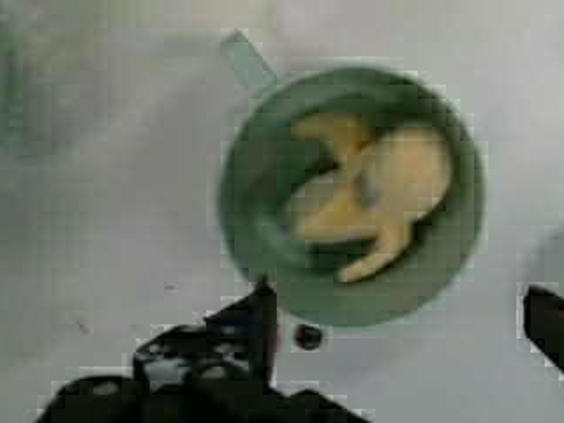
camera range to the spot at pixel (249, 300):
144 millimetres
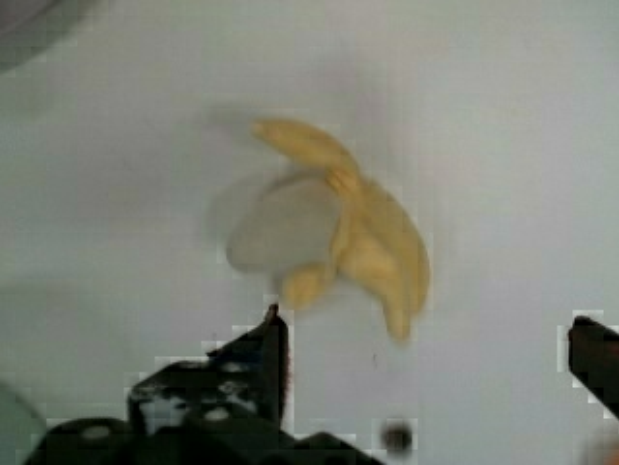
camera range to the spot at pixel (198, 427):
98 millimetres
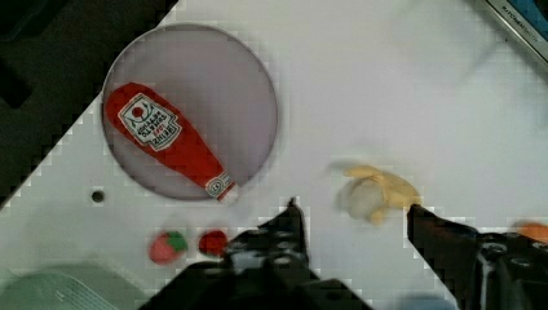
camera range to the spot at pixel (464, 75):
573 millimetres
